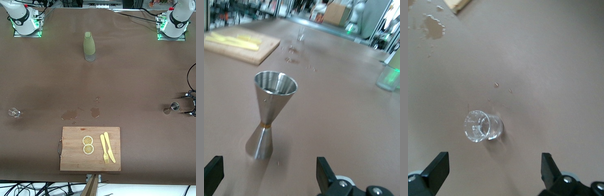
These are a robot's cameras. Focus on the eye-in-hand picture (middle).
Query: Please check if the fingers are aligned to the jigger located at x=271, y=118 within 2.3 cm. Answer yes or no.
Result: no
Query: how far forward must the claw go to be level with the jigger located at x=271, y=118
Result: approximately 2.5 cm
